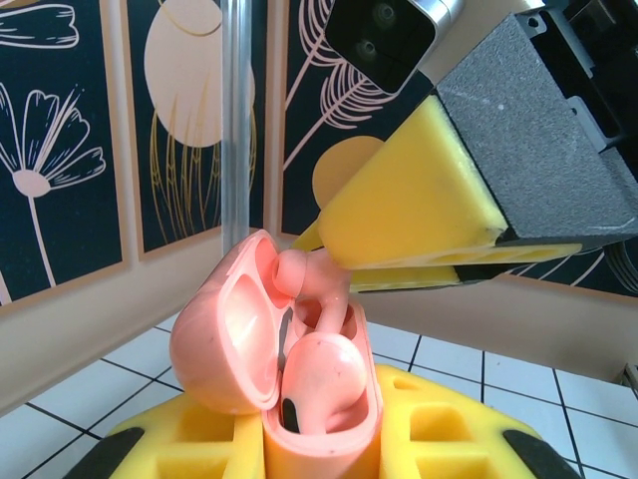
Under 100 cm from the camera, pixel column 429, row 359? yep
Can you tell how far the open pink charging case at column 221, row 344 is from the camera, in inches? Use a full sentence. The z-distance from the camera to the open pink charging case at column 221, row 344 is 2.3 in.
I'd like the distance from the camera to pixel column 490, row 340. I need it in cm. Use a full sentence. From the viewpoint of this photo, pixel column 490, row 340 is 69.4 cm away.
